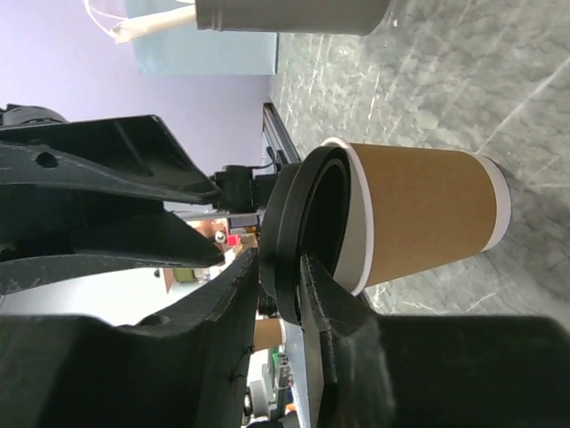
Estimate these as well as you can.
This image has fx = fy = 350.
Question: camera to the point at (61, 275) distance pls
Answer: Close to 19 centimetres.

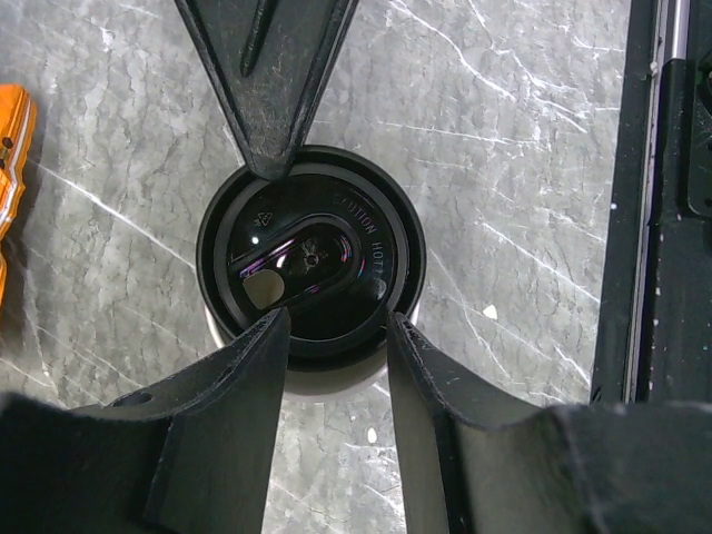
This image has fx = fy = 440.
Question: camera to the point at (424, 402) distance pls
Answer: Close to 8 centimetres.

